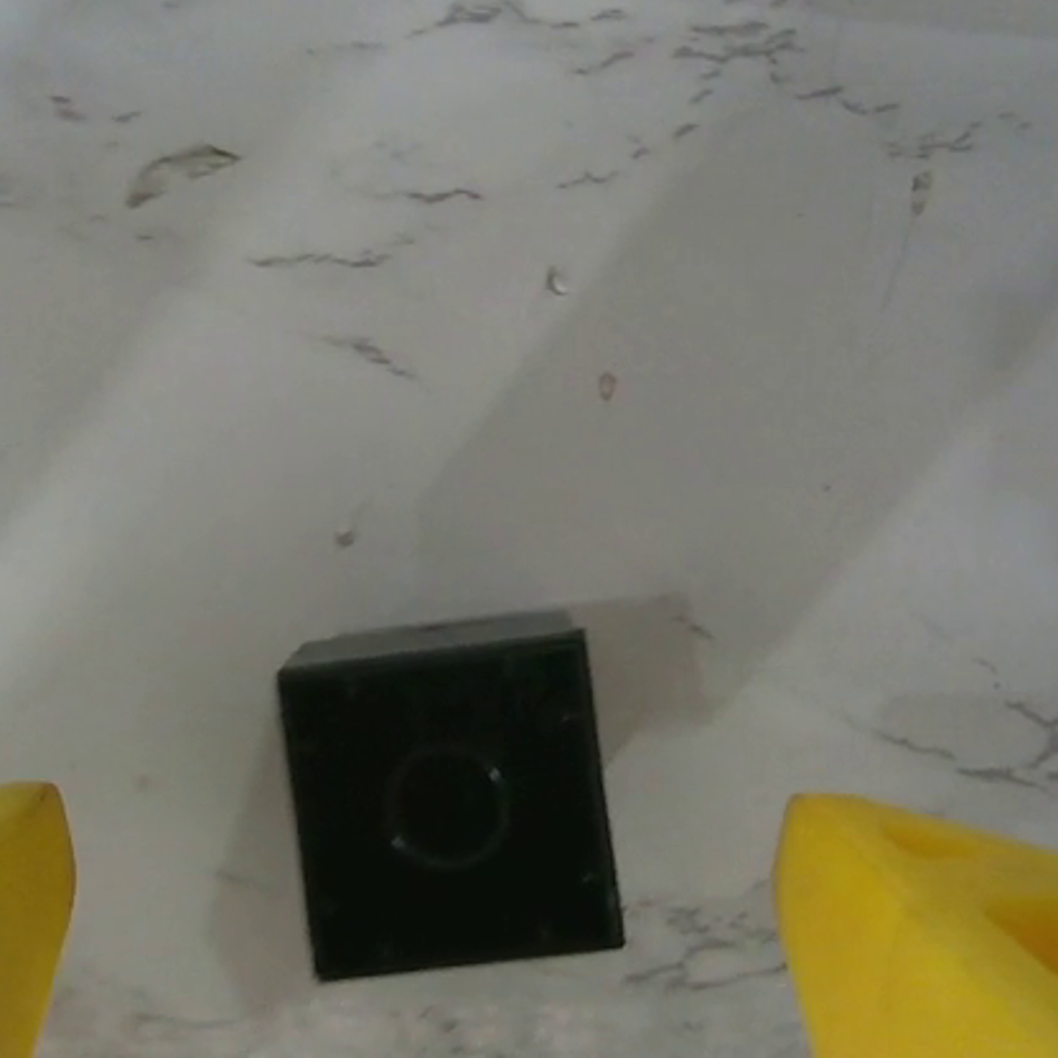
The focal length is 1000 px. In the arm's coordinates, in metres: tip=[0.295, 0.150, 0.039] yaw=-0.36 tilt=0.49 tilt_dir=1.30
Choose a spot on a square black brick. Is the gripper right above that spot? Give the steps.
Square black brick: at (453, 799)
Going straight down, the gripper lands at: (429, 816)
Gap right in the image: about 0.002 m
Gap up in the image: about 0.002 m
Image right, in the arm's axes = (cos(yaw), sin(yaw)) = (cos(-0.36), sin(-0.36)) = (0.936, -0.352)
Image up, in the arm's axes = (-sin(yaw), cos(yaw)) = (0.352, 0.936)
Move = gap right * image right + gap up * image up = 0.002 * (0.936, -0.352) + 0.002 * (0.352, 0.936) = (0.003, 0.001) m
Target = tip + move = (0.295, 0.150) + (0.003, 0.001) = (0.298, 0.151) m
Length of the move = sqrt(0.003^2 + 0.001^2) = 0.003 m
Lined up (within 0.02 m)? 0.003 < 0.02, so yes
